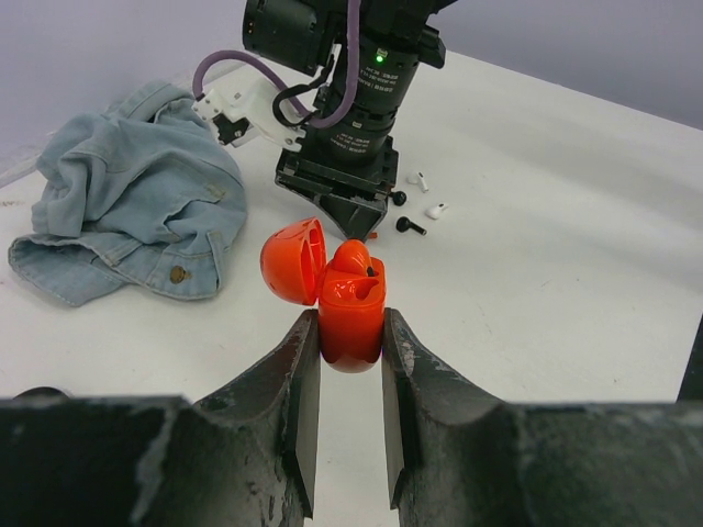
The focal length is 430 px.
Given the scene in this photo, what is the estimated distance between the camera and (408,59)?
29.0cm

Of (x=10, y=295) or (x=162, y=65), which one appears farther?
(x=162, y=65)

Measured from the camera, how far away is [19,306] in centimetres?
39.5

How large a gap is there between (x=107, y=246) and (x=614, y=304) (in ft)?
1.578

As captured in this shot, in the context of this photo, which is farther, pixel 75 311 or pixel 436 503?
pixel 75 311

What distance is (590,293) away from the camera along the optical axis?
40.6cm

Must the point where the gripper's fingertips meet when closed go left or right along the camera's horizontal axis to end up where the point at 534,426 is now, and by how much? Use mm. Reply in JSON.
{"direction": "right", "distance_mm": 16}

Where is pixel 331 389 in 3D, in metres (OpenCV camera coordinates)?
(-0.022, 0.102, 0.345)

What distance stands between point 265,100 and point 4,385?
314mm

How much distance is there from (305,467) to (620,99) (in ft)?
2.615

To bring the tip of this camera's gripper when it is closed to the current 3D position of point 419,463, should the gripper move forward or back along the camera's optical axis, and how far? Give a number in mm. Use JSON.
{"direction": "back", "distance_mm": 82}

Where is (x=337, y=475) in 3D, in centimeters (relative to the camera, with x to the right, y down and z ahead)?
(-1.5, 15.2, 30.3)

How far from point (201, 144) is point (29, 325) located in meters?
0.243

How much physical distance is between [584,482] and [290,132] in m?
0.346

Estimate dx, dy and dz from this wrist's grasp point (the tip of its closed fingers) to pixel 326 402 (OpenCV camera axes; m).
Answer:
(-0.022, 0.091, 0.188)

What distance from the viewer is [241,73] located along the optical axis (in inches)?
27.01

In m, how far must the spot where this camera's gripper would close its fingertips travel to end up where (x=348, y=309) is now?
0.028

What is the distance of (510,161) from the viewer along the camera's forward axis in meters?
0.536

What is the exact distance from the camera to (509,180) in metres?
0.512

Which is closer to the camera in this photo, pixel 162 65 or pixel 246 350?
pixel 246 350

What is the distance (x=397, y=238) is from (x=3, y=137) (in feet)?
1.537

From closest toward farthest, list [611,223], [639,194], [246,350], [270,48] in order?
[270,48]
[246,350]
[611,223]
[639,194]

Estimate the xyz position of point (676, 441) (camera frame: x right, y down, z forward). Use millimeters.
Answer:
(24, 14, 33)

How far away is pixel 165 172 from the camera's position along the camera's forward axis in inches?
17.31

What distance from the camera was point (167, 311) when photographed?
0.393m

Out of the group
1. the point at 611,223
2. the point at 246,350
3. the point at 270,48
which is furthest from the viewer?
the point at 611,223

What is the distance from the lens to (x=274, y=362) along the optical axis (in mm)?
98
